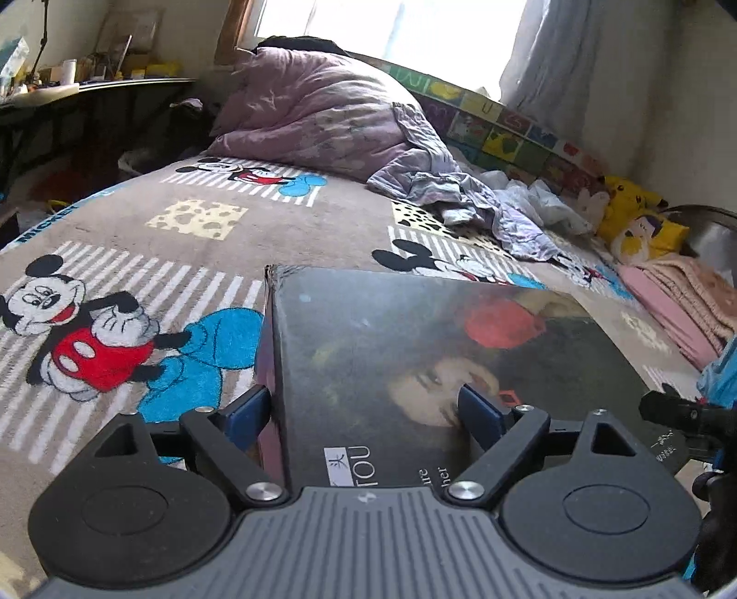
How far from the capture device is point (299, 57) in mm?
869

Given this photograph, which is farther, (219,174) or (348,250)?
(219,174)

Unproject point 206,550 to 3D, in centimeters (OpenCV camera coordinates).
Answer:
(-2.6, 4.1, 4.2)

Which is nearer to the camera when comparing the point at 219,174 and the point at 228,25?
the point at 219,174

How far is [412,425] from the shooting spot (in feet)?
0.43

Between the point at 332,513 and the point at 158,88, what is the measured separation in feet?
5.84

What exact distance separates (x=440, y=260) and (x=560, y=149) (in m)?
1.29

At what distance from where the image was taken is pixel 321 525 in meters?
0.05

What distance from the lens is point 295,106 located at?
860mm

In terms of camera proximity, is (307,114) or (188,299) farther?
(307,114)

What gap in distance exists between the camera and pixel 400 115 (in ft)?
3.13

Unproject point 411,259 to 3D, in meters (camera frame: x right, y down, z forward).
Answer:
(0.074, -0.076, 0.555)

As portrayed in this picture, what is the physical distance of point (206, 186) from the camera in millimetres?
603

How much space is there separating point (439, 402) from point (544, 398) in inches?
2.63

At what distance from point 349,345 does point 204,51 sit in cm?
165.8

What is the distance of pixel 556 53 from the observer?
41.00 inches

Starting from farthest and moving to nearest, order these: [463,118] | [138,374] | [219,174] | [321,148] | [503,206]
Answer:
[463,118], [503,206], [321,148], [219,174], [138,374]

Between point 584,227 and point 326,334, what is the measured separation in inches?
53.62

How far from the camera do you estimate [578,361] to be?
0.644 feet

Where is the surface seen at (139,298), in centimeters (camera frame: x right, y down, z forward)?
(-23.3, -0.9, 30.2)

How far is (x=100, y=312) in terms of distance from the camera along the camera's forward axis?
268 millimetres

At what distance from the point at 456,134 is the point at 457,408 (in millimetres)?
1511

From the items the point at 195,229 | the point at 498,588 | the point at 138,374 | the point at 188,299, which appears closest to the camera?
the point at 498,588
